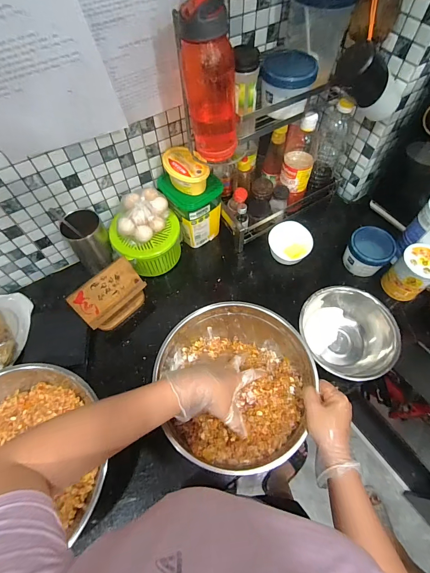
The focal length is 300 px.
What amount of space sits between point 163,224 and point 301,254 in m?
0.347

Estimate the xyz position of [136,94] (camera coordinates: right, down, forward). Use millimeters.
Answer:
(-135, -332, 514)

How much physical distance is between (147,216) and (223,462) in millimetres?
482

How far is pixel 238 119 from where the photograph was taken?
0.525 metres

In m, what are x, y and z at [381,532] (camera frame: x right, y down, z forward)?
(0.210, 0.309, 0.392)

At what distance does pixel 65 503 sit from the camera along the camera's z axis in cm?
51.2

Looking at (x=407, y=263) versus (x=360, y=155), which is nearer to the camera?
(x=407, y=263)

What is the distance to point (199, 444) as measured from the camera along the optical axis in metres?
0.492

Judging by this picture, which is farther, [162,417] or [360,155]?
[360,155]

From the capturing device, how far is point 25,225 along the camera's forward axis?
0.638 meters

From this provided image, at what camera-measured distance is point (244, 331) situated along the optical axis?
64.7cm

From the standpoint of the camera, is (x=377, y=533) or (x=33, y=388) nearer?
(x=377, y=533)

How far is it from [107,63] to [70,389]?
56.7cm

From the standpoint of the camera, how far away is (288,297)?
0.725m

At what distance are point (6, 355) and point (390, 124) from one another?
3.131 feet

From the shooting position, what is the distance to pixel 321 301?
685 mm

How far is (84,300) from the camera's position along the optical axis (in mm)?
630

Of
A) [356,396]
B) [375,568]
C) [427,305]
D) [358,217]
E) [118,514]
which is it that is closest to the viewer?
[375,568]

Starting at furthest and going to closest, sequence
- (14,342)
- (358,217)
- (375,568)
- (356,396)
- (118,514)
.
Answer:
1. (356,396)
2. (358,217)
3. (14,342)
4. (118,514)
5. (375,568)

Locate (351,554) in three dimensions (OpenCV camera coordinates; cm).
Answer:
(12.7, 24.7, 28.8)

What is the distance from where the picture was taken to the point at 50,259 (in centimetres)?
74.6

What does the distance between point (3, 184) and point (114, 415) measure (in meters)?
0.466

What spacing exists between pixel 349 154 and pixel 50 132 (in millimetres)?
690
